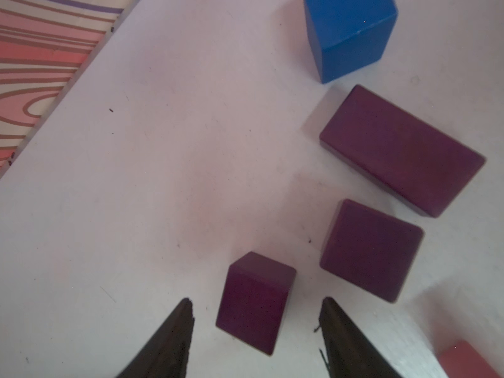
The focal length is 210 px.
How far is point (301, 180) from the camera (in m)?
0.124
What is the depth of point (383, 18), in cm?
8.6
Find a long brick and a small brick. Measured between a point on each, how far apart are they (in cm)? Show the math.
Long brick: pixel (401, 148), depth ≈ 9.4 cm
Small brick: pixel (254, 314), depth ≈ 10.1 cm
Difference across the image ≈ 9.7 cm
Depth difference = 10.1 − 9.4 = 0.7 cm
Total distance = √(difference across the image² + depth difference²) = √(9.7² + 0.7²) = 9.7 cm
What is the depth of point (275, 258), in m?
0.127
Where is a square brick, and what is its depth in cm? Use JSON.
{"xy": [371, 251], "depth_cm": 8.5}
